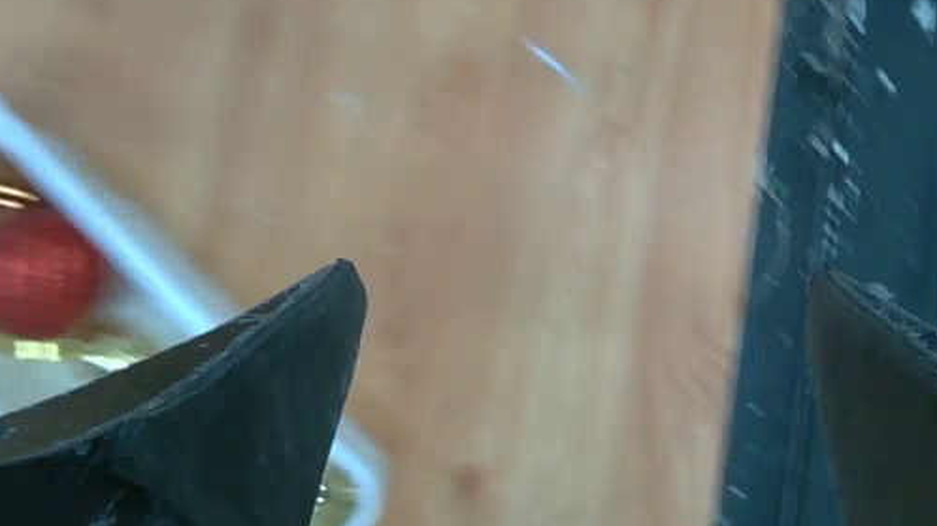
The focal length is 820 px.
If the gripper's shell got scuffed by the red ball, which side, right or left in the camera's view, would the scuff most likely be on? Answer: left
Is the gripper's horizontal pixel coordinate larger or smaller than the red ball's, when x is measured from the left edge of the camera image? Answer: larger
